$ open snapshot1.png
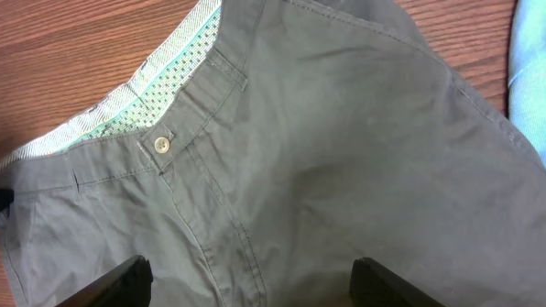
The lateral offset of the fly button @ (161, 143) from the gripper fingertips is 83 mm to the left.
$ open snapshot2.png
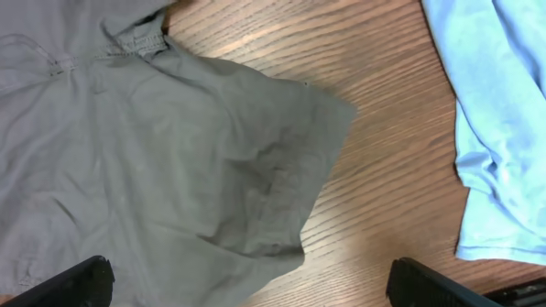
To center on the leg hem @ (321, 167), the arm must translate right.
